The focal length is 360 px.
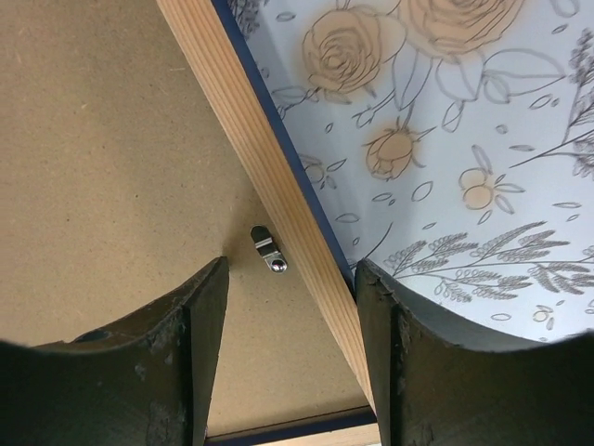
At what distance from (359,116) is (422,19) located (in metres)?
0.036

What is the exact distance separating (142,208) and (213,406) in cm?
12.3

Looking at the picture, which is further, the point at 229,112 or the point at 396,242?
the point at 396,242

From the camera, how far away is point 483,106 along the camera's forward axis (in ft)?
0.411

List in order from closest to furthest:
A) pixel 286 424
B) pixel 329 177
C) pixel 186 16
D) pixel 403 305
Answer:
pixel 403 305 → pixel 186 16 → pixel 329 177 → pixel 286 424

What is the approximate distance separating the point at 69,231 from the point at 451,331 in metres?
0.161

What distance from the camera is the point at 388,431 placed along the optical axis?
99mm

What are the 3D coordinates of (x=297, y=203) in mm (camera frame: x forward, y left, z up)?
(138, -1, 8)

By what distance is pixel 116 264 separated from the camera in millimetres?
168

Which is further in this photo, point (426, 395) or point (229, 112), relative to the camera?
point (229, 112)

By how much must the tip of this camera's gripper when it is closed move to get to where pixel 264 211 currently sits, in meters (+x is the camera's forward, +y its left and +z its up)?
(0.001, 0.010, 0.023)

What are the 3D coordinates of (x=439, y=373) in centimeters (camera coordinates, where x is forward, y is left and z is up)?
(6.4, -2.6, -2.6)

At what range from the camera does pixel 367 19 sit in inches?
4.62

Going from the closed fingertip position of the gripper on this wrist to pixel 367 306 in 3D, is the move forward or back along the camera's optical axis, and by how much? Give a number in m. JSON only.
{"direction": "back", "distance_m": 0.024}

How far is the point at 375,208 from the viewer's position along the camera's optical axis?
146 millimetres

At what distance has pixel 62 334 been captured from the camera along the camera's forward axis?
0.626 feet

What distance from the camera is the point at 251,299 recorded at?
170 mm

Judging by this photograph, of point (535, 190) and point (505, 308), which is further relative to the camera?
point (505, 308)

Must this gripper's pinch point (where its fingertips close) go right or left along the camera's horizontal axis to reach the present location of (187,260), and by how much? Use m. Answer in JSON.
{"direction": "left", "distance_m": 0.047}

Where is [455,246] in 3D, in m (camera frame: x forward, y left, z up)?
(0.150, -0.066, -0.009)

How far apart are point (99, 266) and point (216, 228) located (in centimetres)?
6.2

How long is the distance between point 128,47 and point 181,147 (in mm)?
38

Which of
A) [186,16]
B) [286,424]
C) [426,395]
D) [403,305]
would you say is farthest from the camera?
[286,424]

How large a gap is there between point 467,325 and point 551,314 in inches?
4.34

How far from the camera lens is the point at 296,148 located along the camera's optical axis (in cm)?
13.9

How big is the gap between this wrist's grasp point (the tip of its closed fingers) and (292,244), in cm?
1.0

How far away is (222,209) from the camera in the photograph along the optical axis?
5.97 inches
